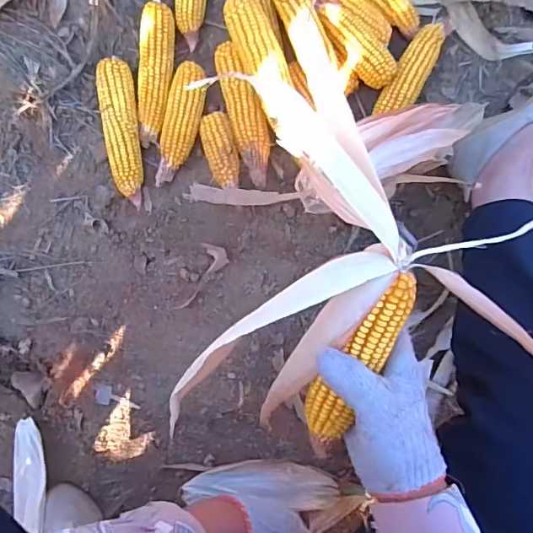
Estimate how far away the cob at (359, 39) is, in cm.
66.0
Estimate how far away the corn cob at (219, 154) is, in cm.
67.4
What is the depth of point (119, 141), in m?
0.645
